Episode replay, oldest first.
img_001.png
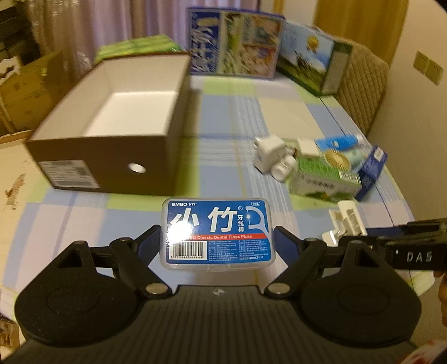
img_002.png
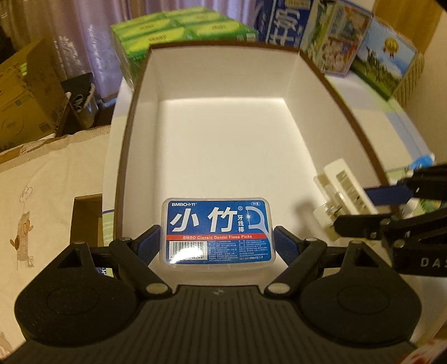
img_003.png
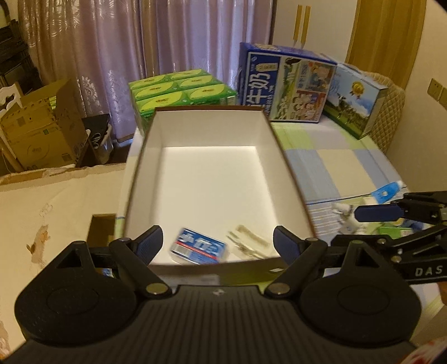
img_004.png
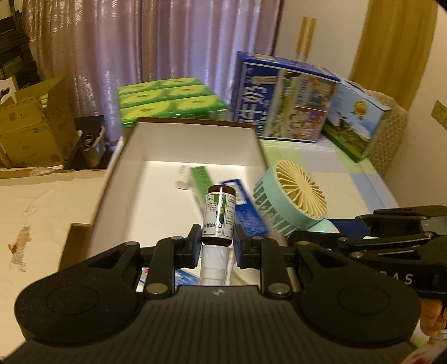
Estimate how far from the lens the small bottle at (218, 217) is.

14.6 cm

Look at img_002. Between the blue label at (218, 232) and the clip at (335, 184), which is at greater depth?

the clip

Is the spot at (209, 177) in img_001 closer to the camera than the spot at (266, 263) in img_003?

no

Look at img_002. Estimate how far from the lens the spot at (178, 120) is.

32.8 cm

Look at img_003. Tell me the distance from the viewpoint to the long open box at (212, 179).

44.9 cm

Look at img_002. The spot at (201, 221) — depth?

14.3 cm

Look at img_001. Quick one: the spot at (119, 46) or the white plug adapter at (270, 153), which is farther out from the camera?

the spot at (119, 46)

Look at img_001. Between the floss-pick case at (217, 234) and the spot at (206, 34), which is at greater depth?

the spot at (206, 34)

